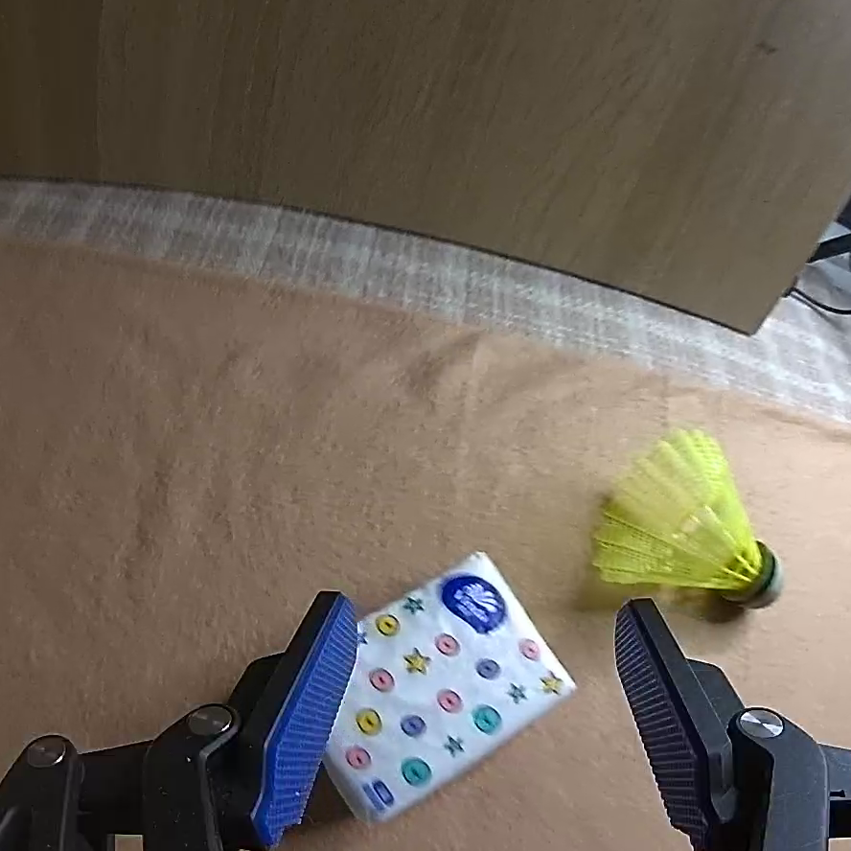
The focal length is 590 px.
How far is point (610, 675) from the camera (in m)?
0.198
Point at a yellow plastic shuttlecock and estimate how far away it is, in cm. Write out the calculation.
Pixel: (672, 525)
Edge pixels: (683, 587), (708, 434)
Apparent size = sqrt((708 - 683)**2 + (587 - 434)**2) = 155 px
Real size ~ 5.6 cm
Depth = focal length * real size / apparent size = 590 * 5.6 / 155 = 21.3 cm
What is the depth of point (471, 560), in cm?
17.9
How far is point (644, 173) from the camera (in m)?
0.244
